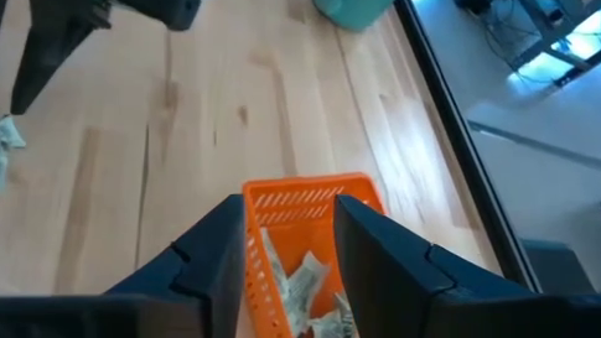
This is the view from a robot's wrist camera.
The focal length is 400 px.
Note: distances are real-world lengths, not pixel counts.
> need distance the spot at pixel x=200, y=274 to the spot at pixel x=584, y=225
Approximately 279 cm.
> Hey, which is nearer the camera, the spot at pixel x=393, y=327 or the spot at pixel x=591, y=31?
The spot at pixel x=393, y=327.
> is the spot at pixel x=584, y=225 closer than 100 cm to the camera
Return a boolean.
False
